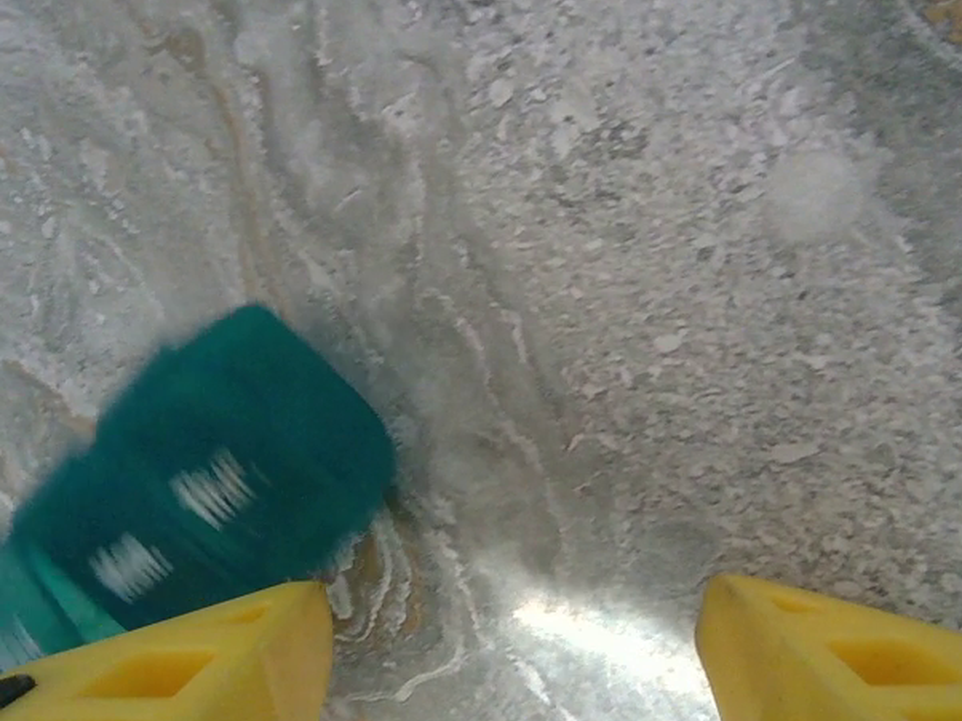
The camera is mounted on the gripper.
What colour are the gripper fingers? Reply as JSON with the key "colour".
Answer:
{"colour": "yellow"}
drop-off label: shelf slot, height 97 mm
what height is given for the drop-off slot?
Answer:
97 mm
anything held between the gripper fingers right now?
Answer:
No, nothing between them
How would the gripper need to translate, in its own coordinates, for its tips to touch the point at (210,469)? Measure in cm.
Answer:
4.8 centimetres left, then 1.7 centimetres up, then 1.1 centimetres forward
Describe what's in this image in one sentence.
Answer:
A blurry teal object with whitish marks lies at the lower left on a mottled grey stone-look surface, with two yellow gripper fingers at the bottom edge.
